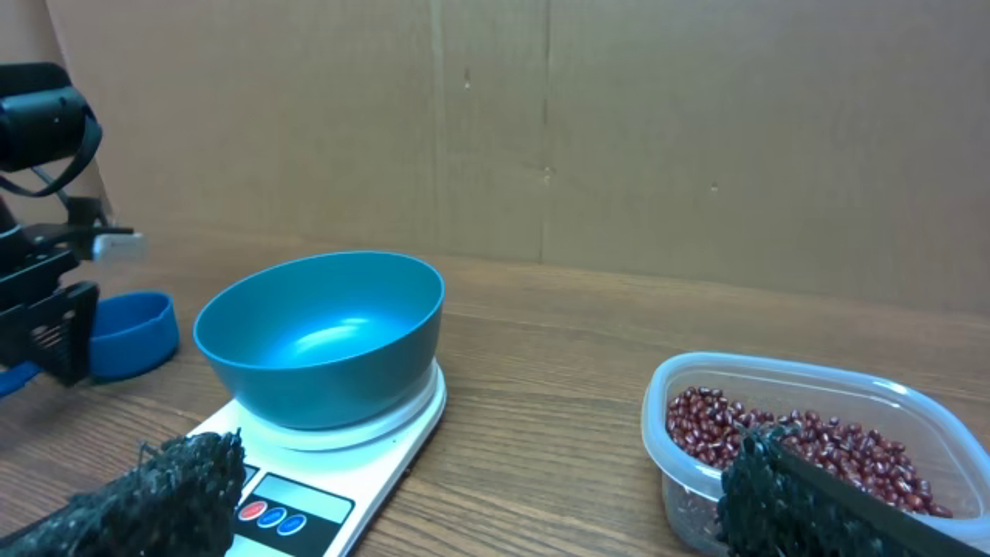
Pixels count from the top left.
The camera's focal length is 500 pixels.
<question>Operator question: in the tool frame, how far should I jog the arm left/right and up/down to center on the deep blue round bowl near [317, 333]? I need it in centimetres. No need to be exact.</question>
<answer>Left 15 cm / down 15 cm</answer>
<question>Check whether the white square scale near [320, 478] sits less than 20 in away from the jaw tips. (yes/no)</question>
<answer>Yes</answer>
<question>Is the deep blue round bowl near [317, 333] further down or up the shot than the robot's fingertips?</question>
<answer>Up</answer>
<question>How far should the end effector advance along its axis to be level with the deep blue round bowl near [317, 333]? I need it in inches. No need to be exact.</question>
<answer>11 in</answer>
